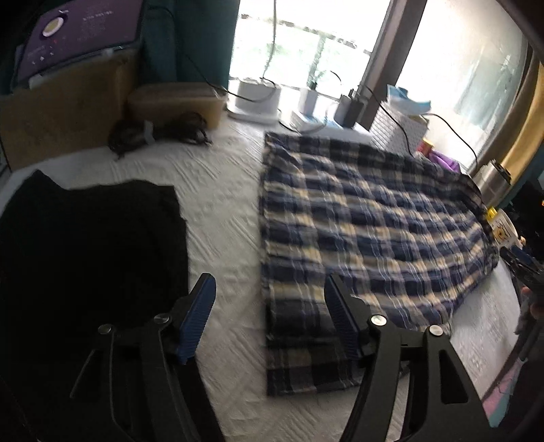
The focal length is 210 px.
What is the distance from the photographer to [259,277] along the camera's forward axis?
164 mm

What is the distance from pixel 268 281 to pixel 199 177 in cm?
14.0

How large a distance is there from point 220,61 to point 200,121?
0.450 ft

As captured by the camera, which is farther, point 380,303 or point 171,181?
point 171,181

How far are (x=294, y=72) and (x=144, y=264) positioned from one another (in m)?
2.076

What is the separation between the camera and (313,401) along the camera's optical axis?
0.106 meters

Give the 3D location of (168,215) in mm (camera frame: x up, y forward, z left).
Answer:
(9, 166, 89)

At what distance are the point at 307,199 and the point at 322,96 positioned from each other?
0.290m

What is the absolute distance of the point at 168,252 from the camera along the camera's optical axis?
0.146 metres

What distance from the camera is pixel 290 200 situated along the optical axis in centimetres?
22.2

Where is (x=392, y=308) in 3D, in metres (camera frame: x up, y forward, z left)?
(-0.072, 0.150, -0.105)

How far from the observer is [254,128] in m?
0.336

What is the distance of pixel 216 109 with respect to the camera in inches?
10.78

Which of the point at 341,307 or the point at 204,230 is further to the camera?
the point at 204,230

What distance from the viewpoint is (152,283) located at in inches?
5.02

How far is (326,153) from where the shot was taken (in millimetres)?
293

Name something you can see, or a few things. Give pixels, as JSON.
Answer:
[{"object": "black garment", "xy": [88, 252]}]

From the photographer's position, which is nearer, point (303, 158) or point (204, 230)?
point (204, 230)
